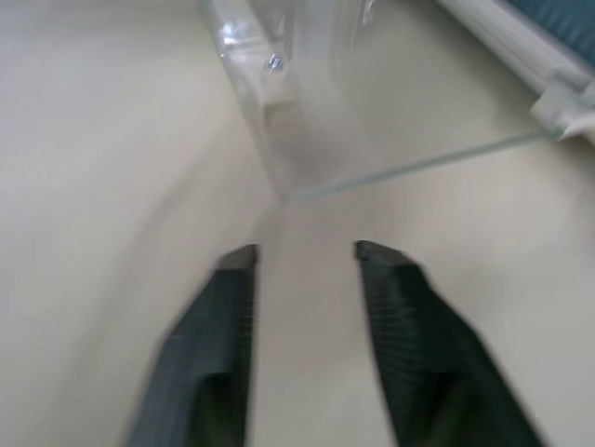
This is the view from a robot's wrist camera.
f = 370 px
estimated depth of the spot at pixel (588, 95): 15 cm
the spot at pixel (362, 264) camera range: 9 cm
the spot at pixel (221, 269) depth from viewpoint: 8 cm
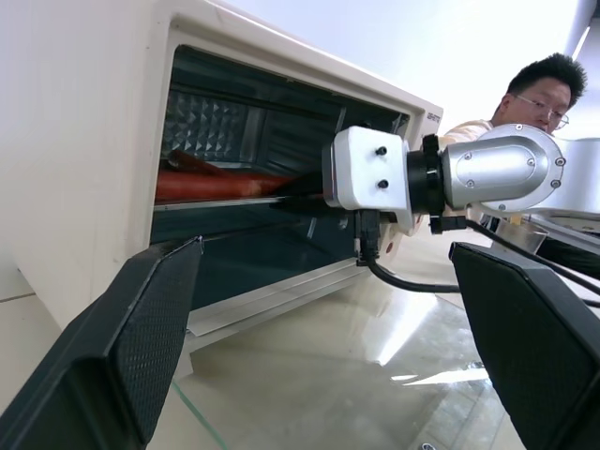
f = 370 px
estimated depth of the spot at pixel (293, 151): 48 cm
the spot at pixel (531, 230) camera range: 57 cm
the spot at pixel (152, 267) depth from viewpoint: 7 cm
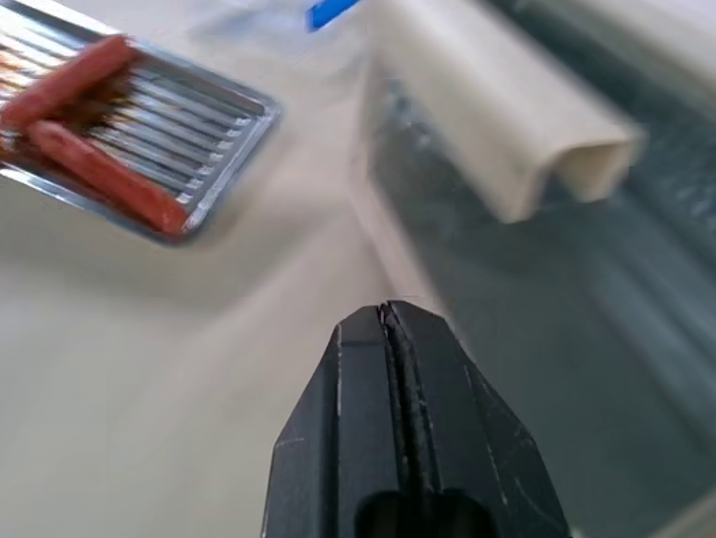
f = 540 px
estimated depth of the spot at pixel (466, 424): 6 cm
the spot at pixel (208, 364) camera range: 26 cm
the spot at pixel (221, 200) depth from viewpoint: 35 cm
